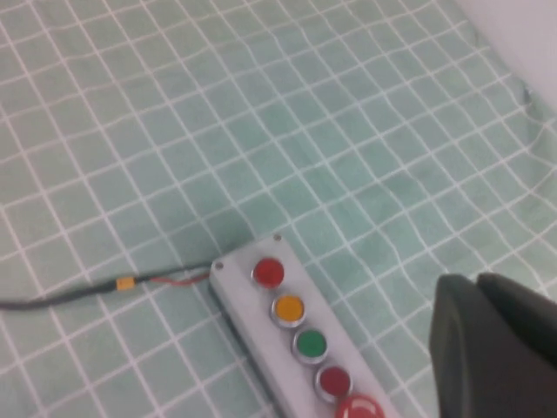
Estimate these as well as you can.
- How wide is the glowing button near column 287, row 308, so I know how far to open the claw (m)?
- 0.026 m
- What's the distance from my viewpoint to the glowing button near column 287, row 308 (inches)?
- 16.8 in
